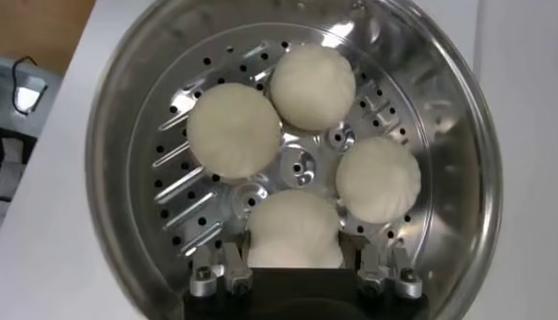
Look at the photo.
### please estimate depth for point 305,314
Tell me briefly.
I'd estimate 127 mm.

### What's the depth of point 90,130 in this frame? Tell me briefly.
184 mm or so.

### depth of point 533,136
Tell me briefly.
The camera is 409 mm from point 533,136.

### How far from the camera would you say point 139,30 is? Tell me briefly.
It's about 199 mm away.

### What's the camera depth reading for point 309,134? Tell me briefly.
I'd say 285 mm.

